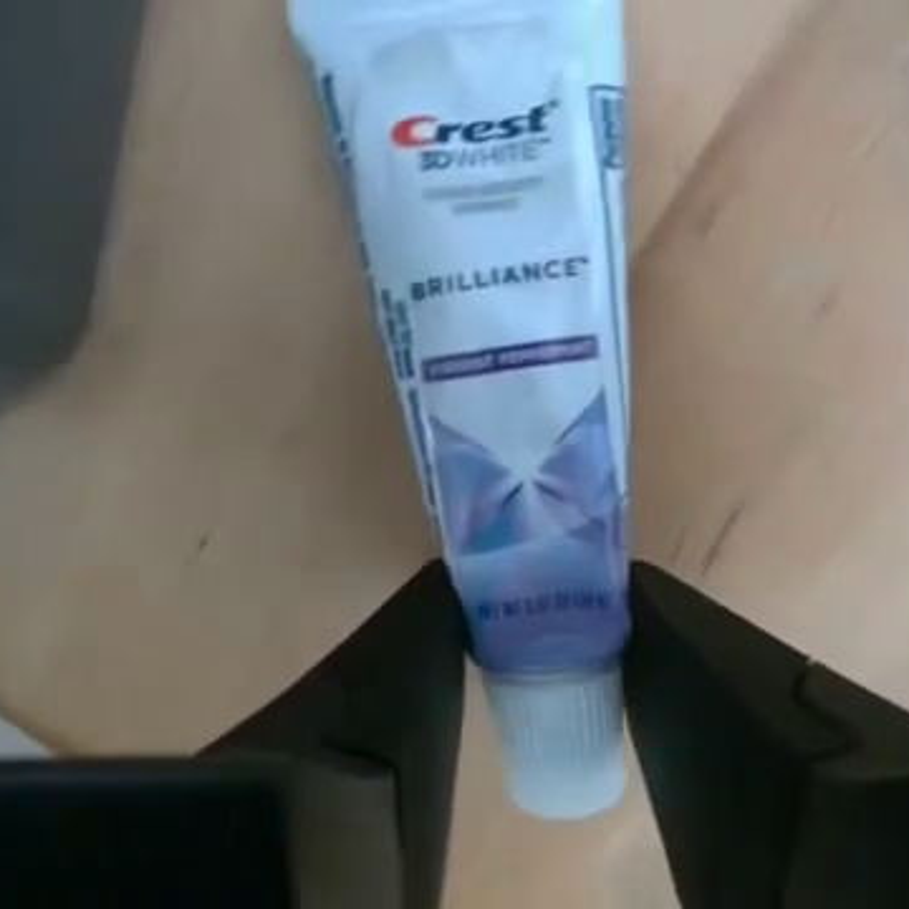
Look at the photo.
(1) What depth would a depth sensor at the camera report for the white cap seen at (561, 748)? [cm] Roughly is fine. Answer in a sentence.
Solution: I'd estimate 10 cm.
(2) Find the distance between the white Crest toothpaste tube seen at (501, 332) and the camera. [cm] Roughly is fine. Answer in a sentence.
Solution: It's about 8 cm away.
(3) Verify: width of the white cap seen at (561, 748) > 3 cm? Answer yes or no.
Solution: No.
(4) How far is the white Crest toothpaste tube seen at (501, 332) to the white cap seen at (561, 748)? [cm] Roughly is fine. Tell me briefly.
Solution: Best guess: 5 cm.
